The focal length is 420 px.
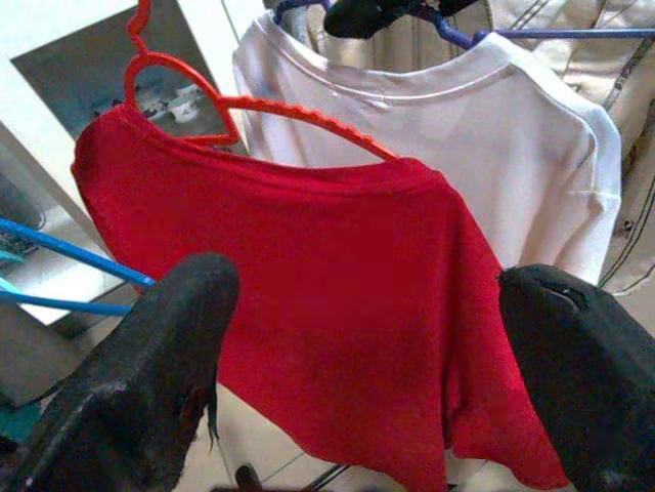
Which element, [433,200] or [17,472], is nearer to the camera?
[17,472]

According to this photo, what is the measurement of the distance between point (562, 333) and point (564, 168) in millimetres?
207

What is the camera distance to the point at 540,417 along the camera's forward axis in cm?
8.3

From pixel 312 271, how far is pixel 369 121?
4.73 inches

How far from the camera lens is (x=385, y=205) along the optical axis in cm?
25.0

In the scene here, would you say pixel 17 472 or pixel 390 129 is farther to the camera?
pixel 390 129

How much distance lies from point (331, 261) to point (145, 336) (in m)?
0.23

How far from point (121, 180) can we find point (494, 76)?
0.884ft

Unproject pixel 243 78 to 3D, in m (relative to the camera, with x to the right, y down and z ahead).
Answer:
(-0.086, -0.163, 0.402)

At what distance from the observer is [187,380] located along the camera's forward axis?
0.240 feet

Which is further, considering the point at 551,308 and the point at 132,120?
the point at 132,120

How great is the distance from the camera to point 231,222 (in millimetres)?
299

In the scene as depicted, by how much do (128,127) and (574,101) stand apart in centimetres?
27.5

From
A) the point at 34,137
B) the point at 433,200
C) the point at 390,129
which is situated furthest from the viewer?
the point at 34,137

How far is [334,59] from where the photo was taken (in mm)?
401

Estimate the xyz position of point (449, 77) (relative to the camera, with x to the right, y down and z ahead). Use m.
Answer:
(0.073, -0.104, 0.256)

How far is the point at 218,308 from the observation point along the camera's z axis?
86mm

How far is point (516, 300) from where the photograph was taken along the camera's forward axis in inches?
3.67

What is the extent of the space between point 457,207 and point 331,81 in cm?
15.3

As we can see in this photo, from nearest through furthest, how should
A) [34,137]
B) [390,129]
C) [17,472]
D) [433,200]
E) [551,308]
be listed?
[17,472]
[551,308]
[433,200]
[390,129]
[34,137]

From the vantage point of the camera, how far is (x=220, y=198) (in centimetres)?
28.8

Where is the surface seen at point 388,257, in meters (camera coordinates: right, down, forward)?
(0.037, 0.008, 0.276)

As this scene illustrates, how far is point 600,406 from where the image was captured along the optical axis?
65 mm
